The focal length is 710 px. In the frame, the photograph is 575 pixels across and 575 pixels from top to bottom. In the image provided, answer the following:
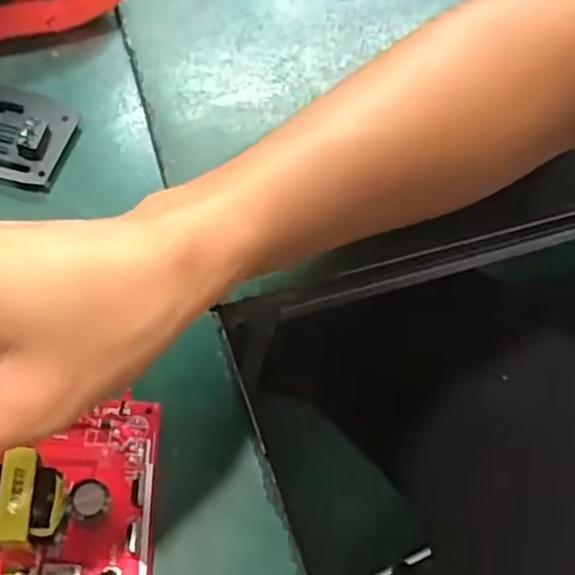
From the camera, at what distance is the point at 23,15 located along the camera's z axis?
39.9 cm

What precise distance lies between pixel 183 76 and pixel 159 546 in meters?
0.25

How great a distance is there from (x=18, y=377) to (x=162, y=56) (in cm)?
26.3

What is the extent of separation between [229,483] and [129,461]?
4.4cm

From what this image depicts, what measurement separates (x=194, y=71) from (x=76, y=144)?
8.1 cm

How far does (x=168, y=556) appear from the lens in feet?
0.96

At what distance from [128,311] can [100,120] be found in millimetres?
205

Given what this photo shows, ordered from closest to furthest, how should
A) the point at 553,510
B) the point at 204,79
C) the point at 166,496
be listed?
the point at 166,496 < the point at 204,79 < the point at 553,510

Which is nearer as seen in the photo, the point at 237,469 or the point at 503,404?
the point at 237,469

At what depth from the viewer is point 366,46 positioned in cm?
42.4

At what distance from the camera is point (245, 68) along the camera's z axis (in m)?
0.40

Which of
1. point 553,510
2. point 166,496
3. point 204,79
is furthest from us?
point 553,510

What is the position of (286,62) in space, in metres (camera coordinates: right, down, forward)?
(-0.003, -0.132, 0.411)

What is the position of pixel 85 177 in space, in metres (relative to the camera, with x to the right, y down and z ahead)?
(-0.109, -0.059, 0.365)

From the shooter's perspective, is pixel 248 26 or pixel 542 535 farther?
pixel 542 535

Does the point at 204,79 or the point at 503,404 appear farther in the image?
the point at 503,404

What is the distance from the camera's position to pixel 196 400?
0.32 m

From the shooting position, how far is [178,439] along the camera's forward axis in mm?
311

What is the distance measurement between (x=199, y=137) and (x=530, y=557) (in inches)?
12.93

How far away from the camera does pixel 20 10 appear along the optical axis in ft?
1.31

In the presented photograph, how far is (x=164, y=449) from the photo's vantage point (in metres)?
0.31

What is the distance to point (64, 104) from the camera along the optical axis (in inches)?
14.74

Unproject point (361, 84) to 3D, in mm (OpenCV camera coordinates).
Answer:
(29, -86, 303)
